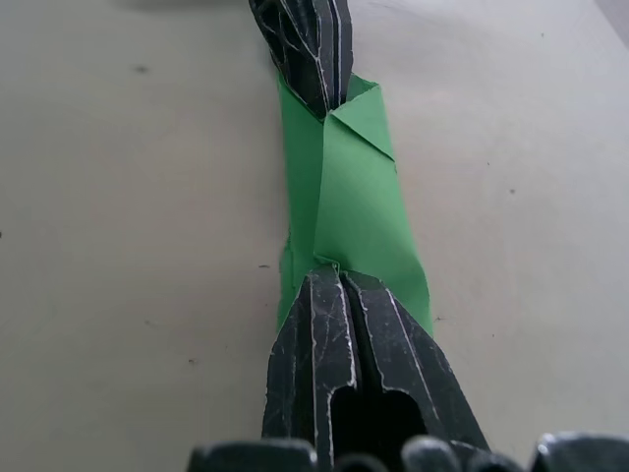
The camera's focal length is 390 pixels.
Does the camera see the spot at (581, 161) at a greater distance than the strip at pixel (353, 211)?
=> yes
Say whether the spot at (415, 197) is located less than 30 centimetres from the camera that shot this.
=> yes
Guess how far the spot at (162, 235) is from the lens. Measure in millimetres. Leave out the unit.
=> 103
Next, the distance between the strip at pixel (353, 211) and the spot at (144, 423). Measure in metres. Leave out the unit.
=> 0.072
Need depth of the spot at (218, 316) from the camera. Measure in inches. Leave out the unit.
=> 3.8
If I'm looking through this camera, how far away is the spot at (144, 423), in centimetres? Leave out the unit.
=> 8.2
